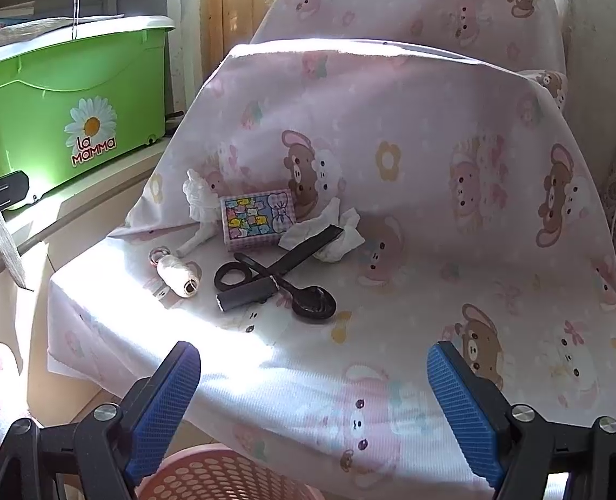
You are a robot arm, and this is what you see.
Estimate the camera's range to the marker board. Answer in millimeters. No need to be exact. not in view
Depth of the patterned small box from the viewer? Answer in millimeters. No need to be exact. about 332 millimeters
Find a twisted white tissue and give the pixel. (199, 201)
